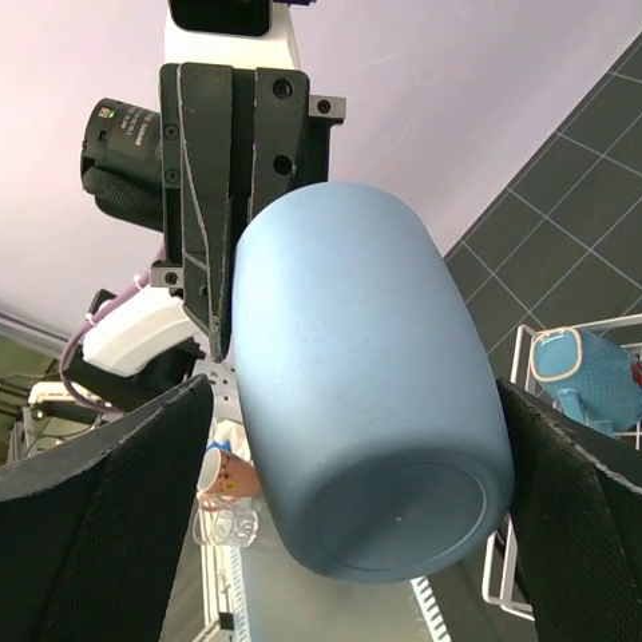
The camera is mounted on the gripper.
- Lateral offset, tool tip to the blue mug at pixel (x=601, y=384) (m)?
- 0.210 meters to the right
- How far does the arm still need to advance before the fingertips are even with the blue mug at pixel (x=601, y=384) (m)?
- about 0.165 meters
